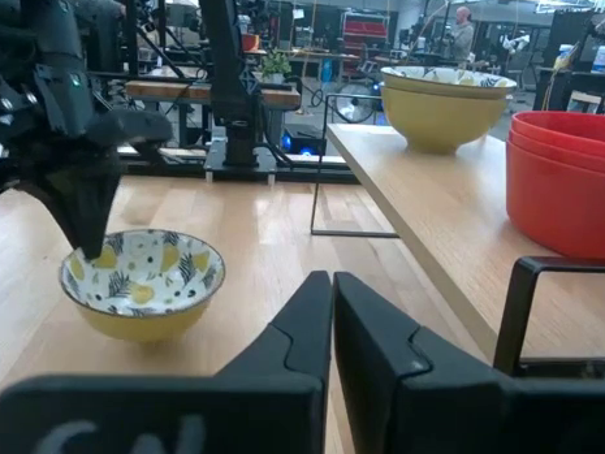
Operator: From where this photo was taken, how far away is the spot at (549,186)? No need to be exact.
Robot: 213 mm
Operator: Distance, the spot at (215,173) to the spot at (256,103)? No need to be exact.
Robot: 138 mm
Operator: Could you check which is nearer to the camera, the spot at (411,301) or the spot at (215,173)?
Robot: the spot at (411,301)
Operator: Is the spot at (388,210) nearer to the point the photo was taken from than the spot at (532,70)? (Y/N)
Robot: Y
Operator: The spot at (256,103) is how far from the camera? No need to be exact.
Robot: 704 mm
